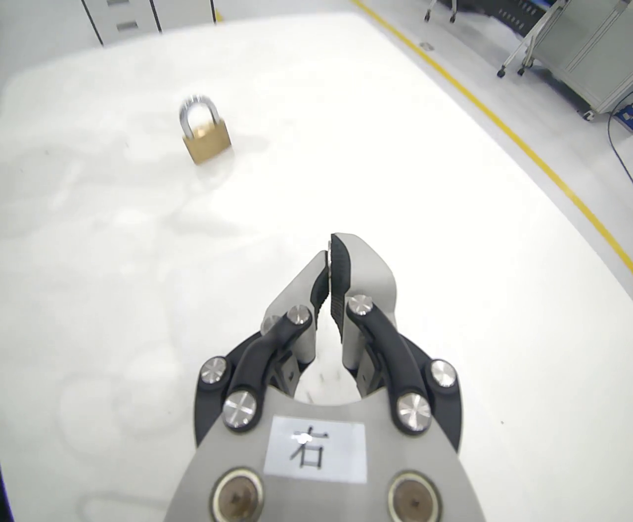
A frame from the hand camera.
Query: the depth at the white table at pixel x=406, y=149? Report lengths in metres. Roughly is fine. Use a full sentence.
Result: The white table at pixel x=406, y=149 appears at a camera distance of 0.30 meters.
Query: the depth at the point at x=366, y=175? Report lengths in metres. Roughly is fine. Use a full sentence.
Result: The point at x=366, y=175 appears at a camera distance of 0.27 meters.
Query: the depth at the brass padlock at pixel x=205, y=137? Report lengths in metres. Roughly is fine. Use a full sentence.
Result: The brass padlock at pixel x=205, y=137 appears at a camera distance of 0.23 meters.
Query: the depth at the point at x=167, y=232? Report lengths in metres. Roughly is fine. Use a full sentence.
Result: The point at x=167, y=232 appears at a camera distance of 0.21 meters.
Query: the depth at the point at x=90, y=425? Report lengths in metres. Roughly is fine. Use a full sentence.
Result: The point at x=90, y=425 appears at a camera distance of 0.15 meters.
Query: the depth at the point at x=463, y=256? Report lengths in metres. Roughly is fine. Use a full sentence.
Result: The point at x=463, y=256 appears at a camera distance of 0.24 meters.
